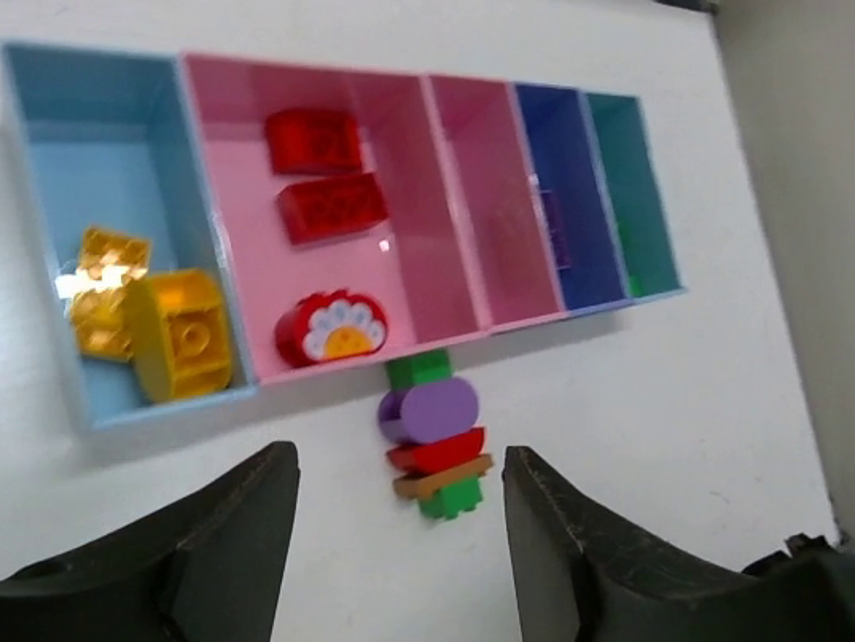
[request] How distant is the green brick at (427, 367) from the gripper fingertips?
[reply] Approx. 26.3 centimeters
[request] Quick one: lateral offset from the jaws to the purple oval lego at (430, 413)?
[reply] Right 1.0 centimeters
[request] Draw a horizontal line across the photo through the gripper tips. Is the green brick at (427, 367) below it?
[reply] No
